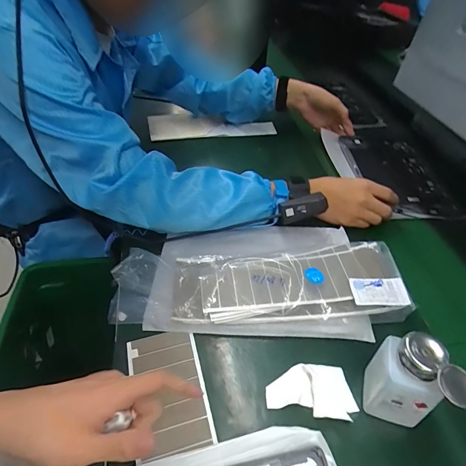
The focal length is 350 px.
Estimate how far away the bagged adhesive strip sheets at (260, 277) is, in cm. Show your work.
Opposite edges: (111, 273), (406, 289)
True span ≈ 40.5 cm
Span in pixels = √((406 - 111)² + (289 - 273)²) = 295 px
Depth = focal length × true span / span in pixels = 350 × 40.5 / 295 = 48.1 cm
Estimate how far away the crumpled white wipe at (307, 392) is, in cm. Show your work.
Opposite edges: (265, 396), (358, 406)
True span ≈ 10.1 cm
Span in pixels = √((358 - 265)² + (406 - 396)²) = 94 px
Depth = focal length × true span / span in pixels = 350 × 10.1 / 94 = 37.6 cm
